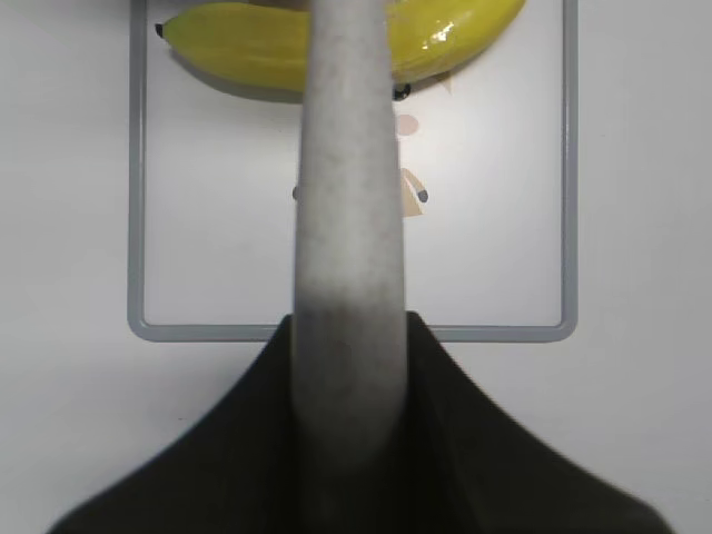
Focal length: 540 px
- For my depth test, please say which of the pale handle seen at (346,224) and pixel (288,177) is the farther object.
- Pixel (288,177)
- Could you estimate how far pixel (690,385) is from the camera?
- 27.9 cm
- What's farther from the viewpoint: pixel (358,89) or pixel (154,164)?
- Pixel (154,164)
- camera to pixel (501,20) distance pls
- 25.0 cm
